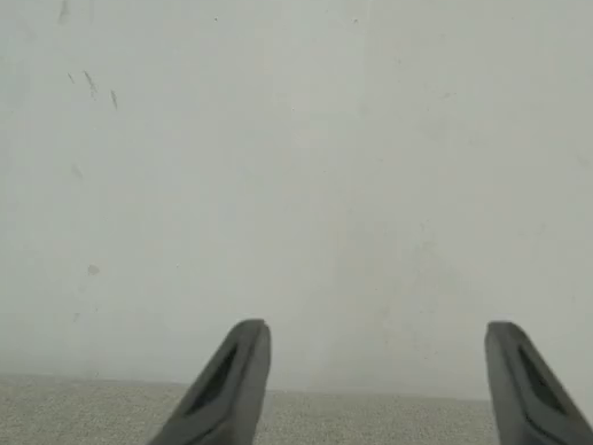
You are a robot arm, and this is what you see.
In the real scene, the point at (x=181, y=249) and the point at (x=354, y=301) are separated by 159 mm, point to point.
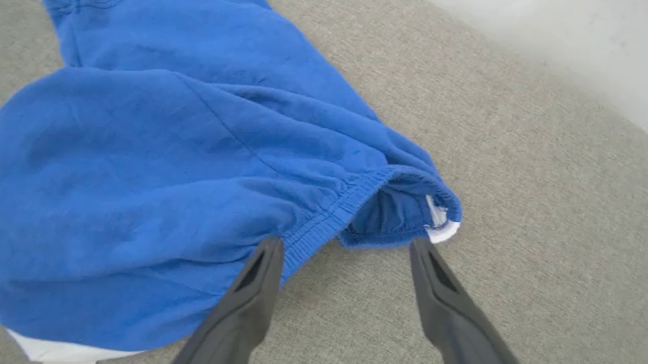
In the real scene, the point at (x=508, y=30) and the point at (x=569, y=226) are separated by 221 mm, point to point.
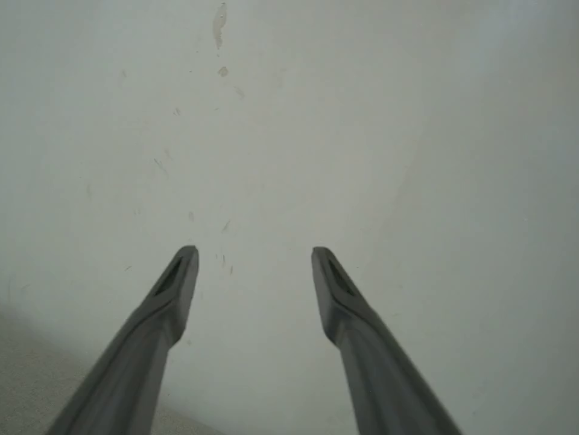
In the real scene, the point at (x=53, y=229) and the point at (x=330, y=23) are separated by 569 mm, point to point.
